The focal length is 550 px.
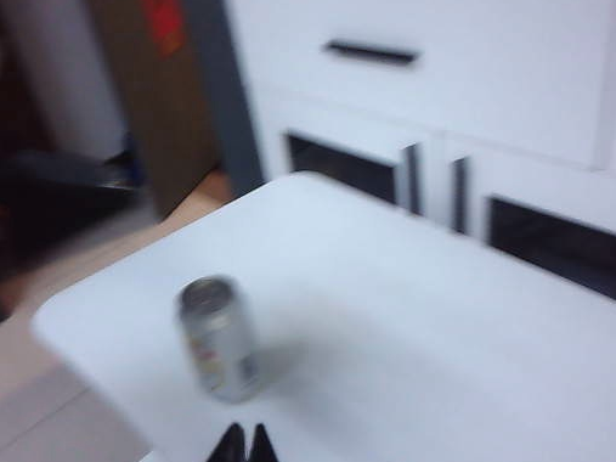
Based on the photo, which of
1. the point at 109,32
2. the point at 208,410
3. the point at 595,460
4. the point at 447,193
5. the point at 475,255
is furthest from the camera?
the point at 109,32

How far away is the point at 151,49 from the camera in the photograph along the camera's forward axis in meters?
2.23

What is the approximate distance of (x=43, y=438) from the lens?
1.51 m

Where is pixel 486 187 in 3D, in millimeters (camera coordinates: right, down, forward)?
(227, -55, 709)

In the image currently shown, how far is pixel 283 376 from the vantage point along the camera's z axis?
1.851 ft

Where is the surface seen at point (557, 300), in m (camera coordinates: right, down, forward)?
(0.268, 0.075, 0.605)

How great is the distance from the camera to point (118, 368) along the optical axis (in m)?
0.60

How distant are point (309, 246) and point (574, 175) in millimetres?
328

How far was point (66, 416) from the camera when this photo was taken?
1564 mm

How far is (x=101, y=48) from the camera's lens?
2.06 meters

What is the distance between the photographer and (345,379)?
0.55m

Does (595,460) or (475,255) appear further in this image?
(475,255)

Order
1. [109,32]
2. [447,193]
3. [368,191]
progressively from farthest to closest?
1. [109,32]
2. [368,191]
3. [447,193]

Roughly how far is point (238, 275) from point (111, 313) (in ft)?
0.53

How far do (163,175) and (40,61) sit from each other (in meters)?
0.66

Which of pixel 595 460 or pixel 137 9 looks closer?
pixel 595 460

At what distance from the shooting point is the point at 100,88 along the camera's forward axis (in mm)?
2430

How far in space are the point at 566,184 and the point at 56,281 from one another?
1985 millimetres

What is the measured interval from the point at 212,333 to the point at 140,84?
6.430 feet

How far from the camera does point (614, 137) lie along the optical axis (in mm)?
561

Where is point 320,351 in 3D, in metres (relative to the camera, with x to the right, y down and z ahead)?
(0.013, 0.127, 0.585)

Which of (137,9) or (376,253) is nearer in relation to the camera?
(376,253)

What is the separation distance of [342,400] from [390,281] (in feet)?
0.59
